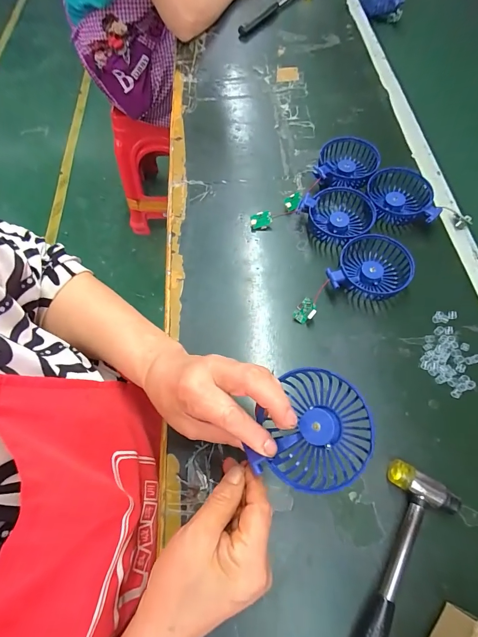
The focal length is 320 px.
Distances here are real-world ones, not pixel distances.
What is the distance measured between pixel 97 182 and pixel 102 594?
148.3cm

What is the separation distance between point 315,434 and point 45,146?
184.1 centimetres

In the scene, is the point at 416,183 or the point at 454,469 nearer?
the point at 454,469

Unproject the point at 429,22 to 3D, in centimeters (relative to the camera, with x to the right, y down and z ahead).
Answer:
(55.1, -85.3, 92.5)

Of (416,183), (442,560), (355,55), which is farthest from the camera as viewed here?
(355,55)

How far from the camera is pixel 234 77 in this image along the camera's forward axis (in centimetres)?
62.3

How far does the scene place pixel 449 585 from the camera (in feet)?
0.953

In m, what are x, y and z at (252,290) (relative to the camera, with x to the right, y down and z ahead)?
(0.018, -0.037, 0.430)

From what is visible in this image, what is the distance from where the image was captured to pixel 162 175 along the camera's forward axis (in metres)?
1.514

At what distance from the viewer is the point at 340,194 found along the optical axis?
1.552ft

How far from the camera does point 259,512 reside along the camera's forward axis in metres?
0.241

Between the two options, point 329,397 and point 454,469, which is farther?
point 454,469

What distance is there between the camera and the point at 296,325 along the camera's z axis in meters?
0.409

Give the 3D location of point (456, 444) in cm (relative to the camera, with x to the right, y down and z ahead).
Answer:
(22.9, 13.3, 33.8)

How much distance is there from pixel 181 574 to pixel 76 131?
77.91 inches

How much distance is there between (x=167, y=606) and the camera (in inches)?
8.30

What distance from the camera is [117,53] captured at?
2.442ft

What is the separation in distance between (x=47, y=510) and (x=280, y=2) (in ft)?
3.234

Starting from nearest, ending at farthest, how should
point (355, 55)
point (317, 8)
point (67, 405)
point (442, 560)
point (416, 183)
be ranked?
point (67, 405) < point (442, 560) < point (416, 183) < point (355, 55) < point (317, 8)

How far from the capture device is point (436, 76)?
1067mm

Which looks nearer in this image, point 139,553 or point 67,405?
point 67,405

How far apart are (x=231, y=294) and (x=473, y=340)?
29.8 cm

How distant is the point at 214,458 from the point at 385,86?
0.686 m
